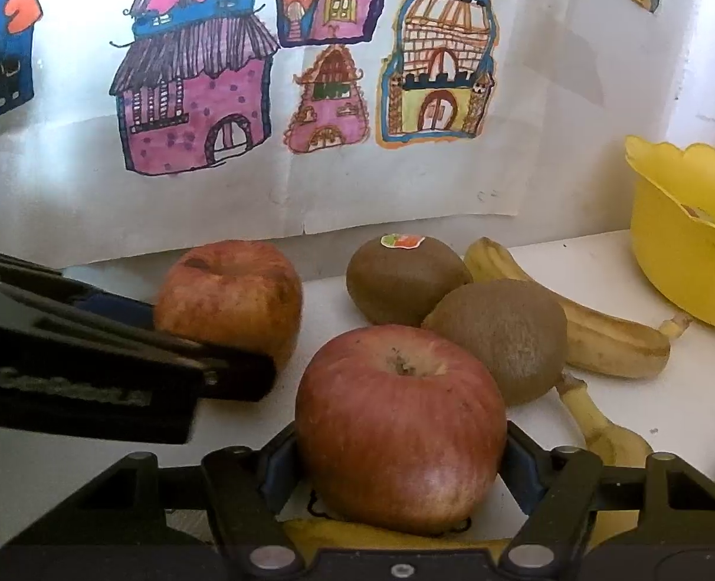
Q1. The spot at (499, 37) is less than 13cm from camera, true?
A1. no

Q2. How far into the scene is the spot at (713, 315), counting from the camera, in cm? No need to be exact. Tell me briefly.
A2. About 24cm from the camera.

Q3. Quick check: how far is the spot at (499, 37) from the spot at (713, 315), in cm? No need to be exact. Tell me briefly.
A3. Roughly 24cm.

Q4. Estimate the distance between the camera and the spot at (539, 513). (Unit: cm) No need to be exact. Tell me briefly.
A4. Estimated at 6cm.

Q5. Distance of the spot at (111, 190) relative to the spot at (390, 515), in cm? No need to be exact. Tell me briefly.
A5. Roughly 18cm.

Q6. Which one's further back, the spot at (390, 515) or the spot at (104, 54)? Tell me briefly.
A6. I'd go with the spot at (104, 54).

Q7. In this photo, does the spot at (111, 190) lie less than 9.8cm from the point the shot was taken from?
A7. no

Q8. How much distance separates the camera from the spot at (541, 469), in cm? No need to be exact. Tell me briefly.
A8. It's roughly 9cm from the lens.

